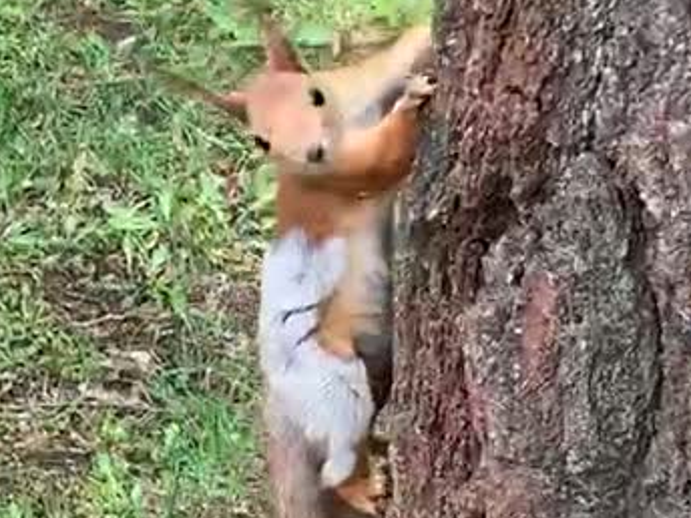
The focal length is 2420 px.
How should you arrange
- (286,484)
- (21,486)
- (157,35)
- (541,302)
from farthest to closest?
(157,35) > (21,486) > (286,484) > (541,302)

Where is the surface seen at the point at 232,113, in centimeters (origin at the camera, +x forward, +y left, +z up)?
(150, 7, 9)

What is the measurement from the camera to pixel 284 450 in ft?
5.44

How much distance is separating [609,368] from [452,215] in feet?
0.46

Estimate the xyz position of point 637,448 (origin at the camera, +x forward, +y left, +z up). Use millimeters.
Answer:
(1342, -162, -105)

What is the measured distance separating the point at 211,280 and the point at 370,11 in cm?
53

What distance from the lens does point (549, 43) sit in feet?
4.25

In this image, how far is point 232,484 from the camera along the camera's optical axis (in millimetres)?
3155

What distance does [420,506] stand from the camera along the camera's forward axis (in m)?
1.51

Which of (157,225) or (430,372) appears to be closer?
(430,372)

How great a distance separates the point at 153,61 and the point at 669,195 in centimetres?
262

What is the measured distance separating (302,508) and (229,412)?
1.60 m

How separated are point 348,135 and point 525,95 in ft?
0.64

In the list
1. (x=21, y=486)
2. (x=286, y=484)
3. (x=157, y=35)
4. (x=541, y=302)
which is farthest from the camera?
(x=157, y=35)

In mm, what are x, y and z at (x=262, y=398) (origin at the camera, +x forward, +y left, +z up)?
(1764, 61, -102)

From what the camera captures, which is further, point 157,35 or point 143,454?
point 157,35

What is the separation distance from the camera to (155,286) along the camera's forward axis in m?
3.52

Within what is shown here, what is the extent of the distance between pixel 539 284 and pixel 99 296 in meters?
2.24

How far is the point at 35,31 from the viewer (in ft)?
13.2

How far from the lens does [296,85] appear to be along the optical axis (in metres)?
1.48

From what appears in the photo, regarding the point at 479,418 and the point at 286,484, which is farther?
the point at 286,484

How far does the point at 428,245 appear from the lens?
1428mm

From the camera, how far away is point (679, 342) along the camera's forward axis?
4.24 feet
